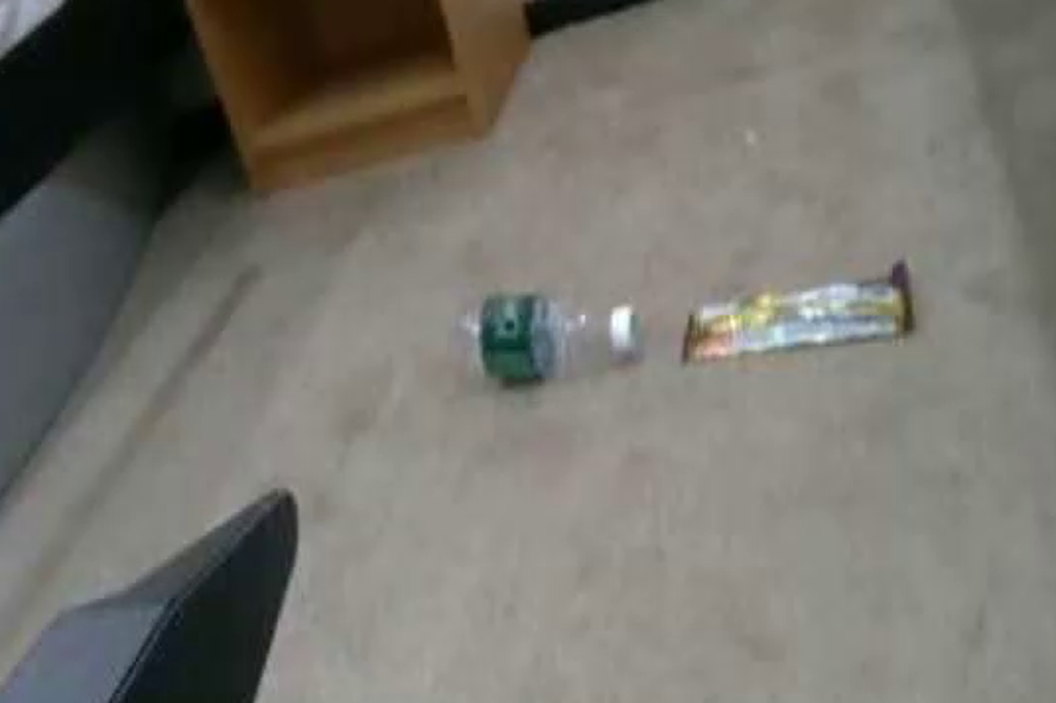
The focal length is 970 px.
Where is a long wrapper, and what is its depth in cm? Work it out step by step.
Pixel: (848, 312)
Endpoints: (685, 346), (910, 297)
Span in the image = √((910 - 685)² + (346 - 297)²) = 230 px
Physical span ≈ 20.4 cm
Distance = focal length × physical span / span in the image = 970 × 20.4 / 230 = 86.0 cm
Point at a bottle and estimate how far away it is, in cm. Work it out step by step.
Pixel: (527, 337)
Endpoints: (467, 339), (641, 339)
Span in the image = 641 - 467 = 174 px
Physical span ≈ 16.6 cm
Distance = focal length × physical span / span in the image = 970 × 16.6 / 174 = 92.5 cm
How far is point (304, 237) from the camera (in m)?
1.345
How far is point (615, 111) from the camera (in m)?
1.340
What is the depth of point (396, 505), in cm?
86.9
